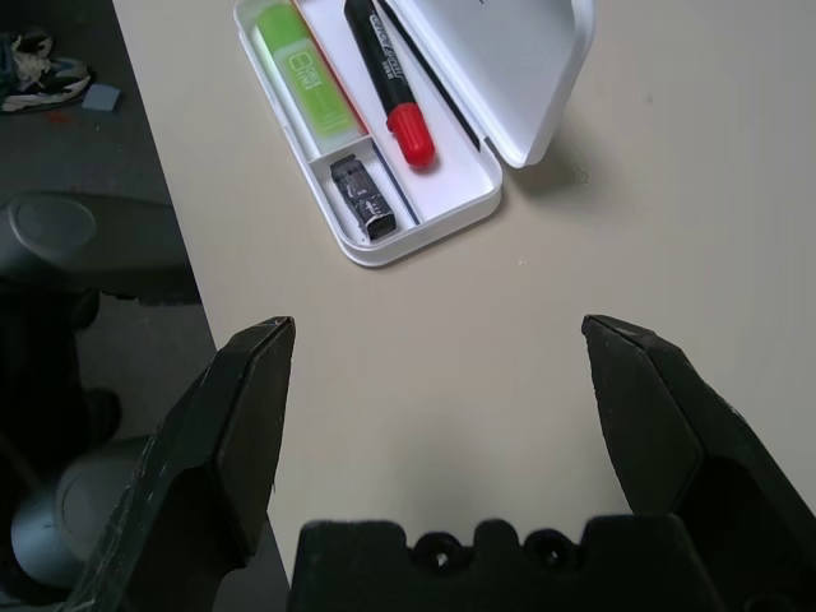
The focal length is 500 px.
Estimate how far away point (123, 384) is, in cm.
100.2
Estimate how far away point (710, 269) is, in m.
0.23
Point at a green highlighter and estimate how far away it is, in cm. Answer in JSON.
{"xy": [321, 102], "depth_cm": 26.7}
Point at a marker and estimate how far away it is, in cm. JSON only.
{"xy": [406, 121], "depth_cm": 25.6}
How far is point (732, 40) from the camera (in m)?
0.27
